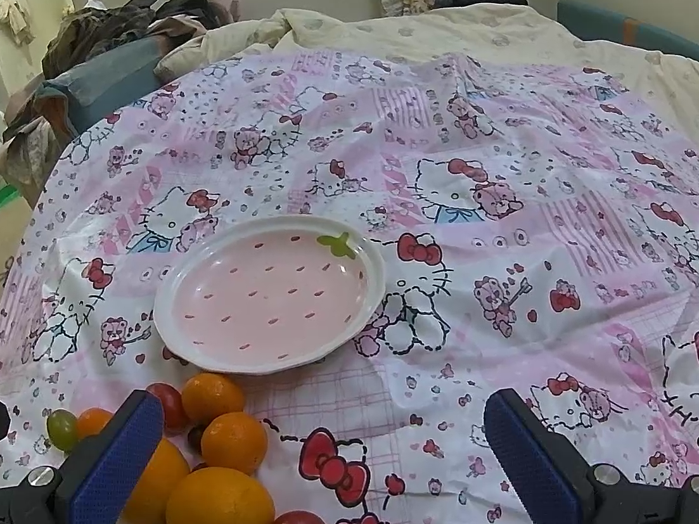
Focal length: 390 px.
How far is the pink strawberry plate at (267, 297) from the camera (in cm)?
32.5
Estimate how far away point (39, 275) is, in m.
0.412
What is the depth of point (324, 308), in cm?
33.0
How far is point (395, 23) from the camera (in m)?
1.119
